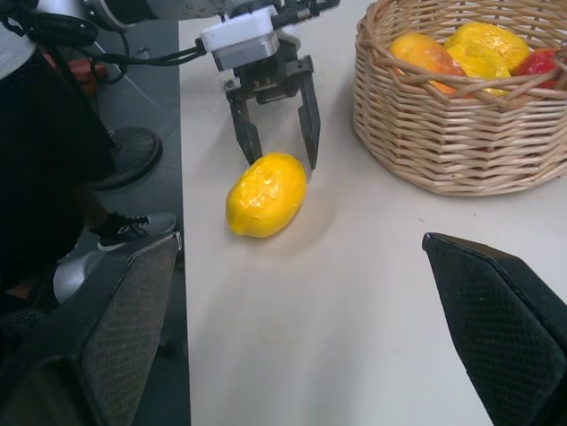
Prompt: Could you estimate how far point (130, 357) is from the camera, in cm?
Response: 6.7 cm

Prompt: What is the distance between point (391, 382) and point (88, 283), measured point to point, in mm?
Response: 197 mm

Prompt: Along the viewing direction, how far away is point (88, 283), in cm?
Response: 6.7 cm

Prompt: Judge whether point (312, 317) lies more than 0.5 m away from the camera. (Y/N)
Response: N

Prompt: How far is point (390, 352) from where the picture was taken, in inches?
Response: 8.8 in

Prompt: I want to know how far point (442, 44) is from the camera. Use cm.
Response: 38.2 cm

